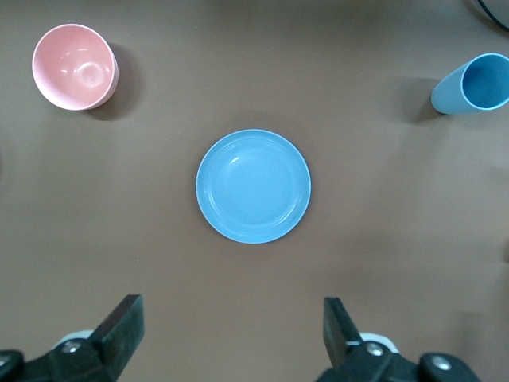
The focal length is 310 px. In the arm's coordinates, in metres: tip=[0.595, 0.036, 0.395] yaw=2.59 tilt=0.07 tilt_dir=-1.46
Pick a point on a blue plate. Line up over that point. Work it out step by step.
Blue plate: pixel (253, 186)
Spot straight below the gripper: (257, 211)
Error right in the picture ≈ -0.008 m
Error up in the picture ≈ 0.045 m
Picture right, in the arm's axes = (cos(yaw), sin(yaw)) = (cos(2.59), sin(2.59)) = (-0.852, 0.524)
Picture up, in the arm's axes = (-sin(yaw), cos(yaw)) = (-0.524, -0.852)
Move = error right × picture right + error up × picture up = -0.008 × (-0.852, 0.524) + 0.045 × (-0.524, -0.852) = (-0.017, -0.043) m
Goal = tip + move = (0.595, 0.036) + (-0.017, -0.043) = (0.578, -0.007) m
Length of the move = √((-0.017)² + (-0.043)²) = 0.046 m
Lined up before moving (within 0.02 m)? 0.046 ≥ 0.02, so no
